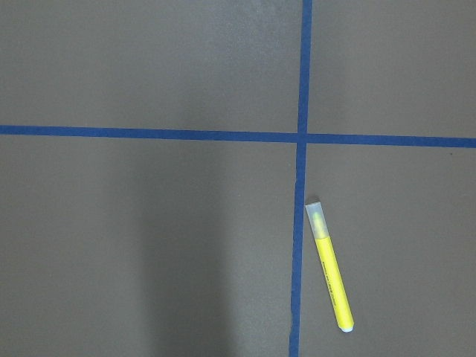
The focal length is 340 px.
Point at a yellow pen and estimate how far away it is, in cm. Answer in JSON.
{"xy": [339, 301], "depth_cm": 35.4}
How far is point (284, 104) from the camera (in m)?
0.36
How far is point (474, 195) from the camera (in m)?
0.35
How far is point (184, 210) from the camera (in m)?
0.37
